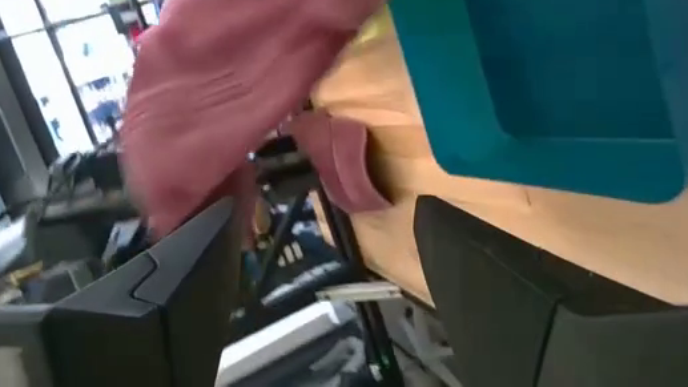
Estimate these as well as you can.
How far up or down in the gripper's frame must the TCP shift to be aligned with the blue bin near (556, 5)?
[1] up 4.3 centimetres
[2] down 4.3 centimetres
1

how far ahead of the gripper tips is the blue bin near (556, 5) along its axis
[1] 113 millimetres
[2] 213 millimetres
2

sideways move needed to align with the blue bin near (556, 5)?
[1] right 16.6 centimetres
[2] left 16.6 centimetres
1

